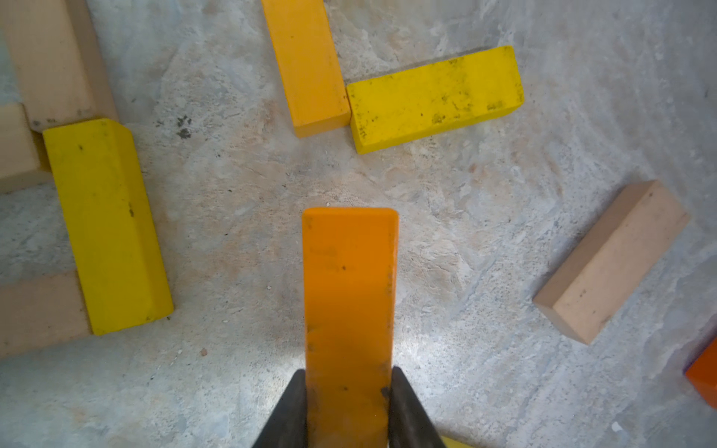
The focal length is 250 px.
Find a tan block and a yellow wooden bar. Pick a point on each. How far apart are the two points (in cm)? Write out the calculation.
Tan block: at (583, 294), depth ≈ 13.1 cm
Yellow wooden bar: at (416, 103), depth ≈ 12.3 cm
Difference across the image ≈ 12.7 cm
Depth difference = 13.1 - 12.3 = 0.8 cm
Total distance = sqrt(difference across the image^2 + depth difference^2) = sqrt(12.7^2 + 0.8^2) = 12.7 cm
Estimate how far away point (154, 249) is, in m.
0.123
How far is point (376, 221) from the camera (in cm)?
7.4
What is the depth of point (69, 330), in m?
0.113
